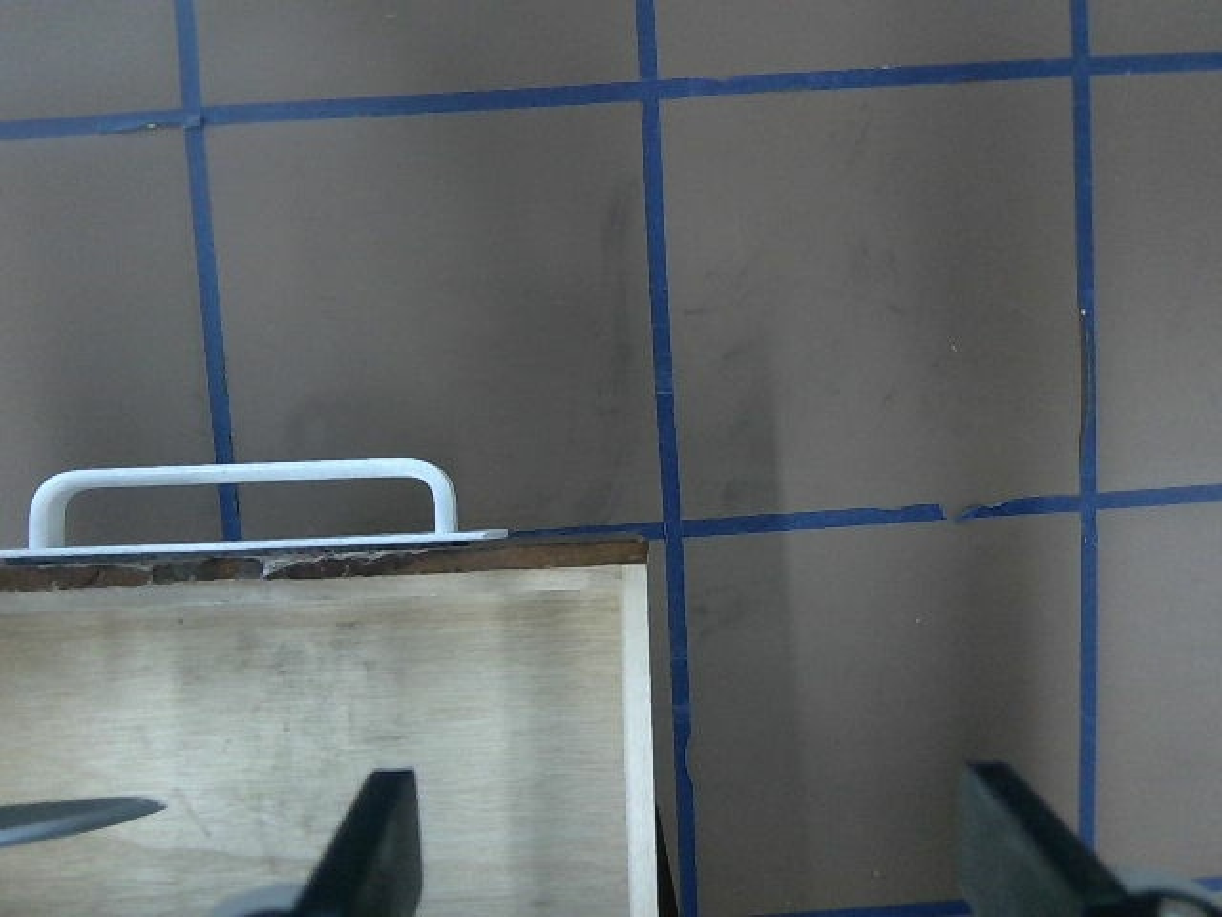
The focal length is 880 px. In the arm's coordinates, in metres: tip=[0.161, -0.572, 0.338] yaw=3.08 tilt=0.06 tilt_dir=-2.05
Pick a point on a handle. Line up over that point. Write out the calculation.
Handle: at (48, 507)
Spot straight below the gripper: (637, 590)
Offset right in the picture ≈ -0.232 m
Offset up in the picture ≈ 0.034 m
Picture right, in the arm's axes = (cos(yaw), sin(yaw)) = (cos(3.08), sin(3.08)) = (-0.998, 0.062)
Picture up, in the arm's axes = (-sin(yaw), cos(yaw)) = (-0.062, -0.998)
Move = offset right × picture right + offset up × picture up = -0.232 × (-0.998, 0.062) + 0.034 × (-0.062, -0.998) = (0.229, -0.048) m
New position = tip + move = (0.161, -0.572) + (0.229, -0.048) = (0.390, -0.620) m
Distance to move = √(0.229² + (-0.048)²) = 0.234 m
Lined up already (within 0.02 m)? 0.234 ≥ 0.02, so no
